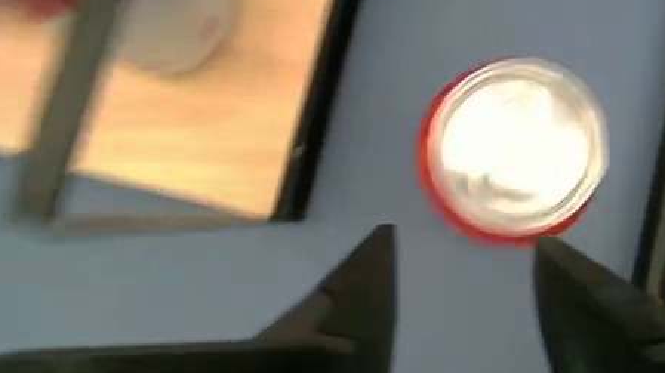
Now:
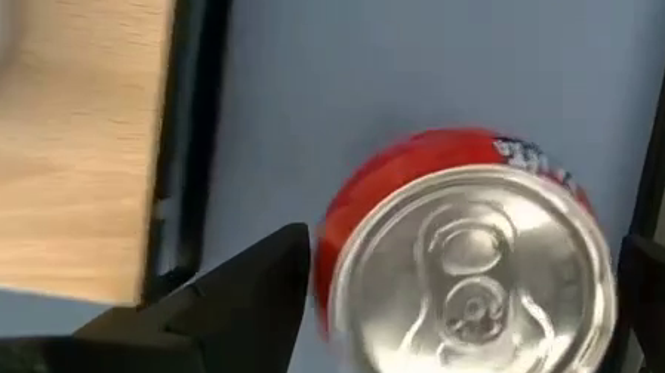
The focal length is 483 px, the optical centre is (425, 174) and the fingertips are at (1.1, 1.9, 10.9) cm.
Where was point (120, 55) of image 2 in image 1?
[288, 46]
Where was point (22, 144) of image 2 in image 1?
[218, 100]
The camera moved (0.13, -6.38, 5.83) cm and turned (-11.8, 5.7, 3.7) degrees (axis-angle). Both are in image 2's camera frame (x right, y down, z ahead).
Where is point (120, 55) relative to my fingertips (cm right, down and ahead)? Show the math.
In image 1: (288, 46)
Lens distortion: small
With the camera's turn undone = (288, 46) rotated by (11.8, -5.7, -3.7) degrees = (208, -63)
Parallax in y = -63 - 55 = -118 px
Pixels from centre = -63 - 174 = -237 px
Depth = (focal length * move down - pixels from centre * move ahead) / parallax = (483 * (-6.38) - (-237) * 5.83) / (-118) = (-3081.54 - (-1381.71)) / (-118) = -1699.83 / (-118) = 14.4 cm
Right of the camera = (x - centre x) * depth / focal length = (120 - 425) * 14.4 / 483 = -9.1 cm
Down from the camera = (y - centre y) * depth / focal length = (55 - 174) * 14.4 / 483 = -3.5 cm
From the fingertips = (right, down, depth) - fingertips = (-9.1, -3.5, 14.4) - (1.1, 1.9, 10.9) = (-10.2, -5.4, 3.5) cm
Would the fingertips close on that exact spot? no
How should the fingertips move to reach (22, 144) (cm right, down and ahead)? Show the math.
In image 1: (218, 100)
Lens distortion: small
With the camera's turn undone = (218, 100) rotated by (11.8, -5.7, -3.7) degrees = (137, 4)
Parallax in y = 4 - 144 = -140 px
Pixels from centre = 4 - 174 = -170 px
Depth = (focal length * move down - pixels from centre * move ahead) / parallax = (483 * (-6.38) - (-170) * 5.83) / (-140) = (-3081.54 - (-991.1)) / (-140) = -2090.44 / (-140) = 14.9 cm
Right of the camera ~ -12.6 cm
Down from the camera ~ -1.0 cm
From the fingertips = (right, down, depth) - fingertips = (-12.6, -1.0, 14.9) - (1.1, 1.9, 10.9) = (-13.7, -2.9, 4.0) cm
Would the fingertips close on that exact spot? no
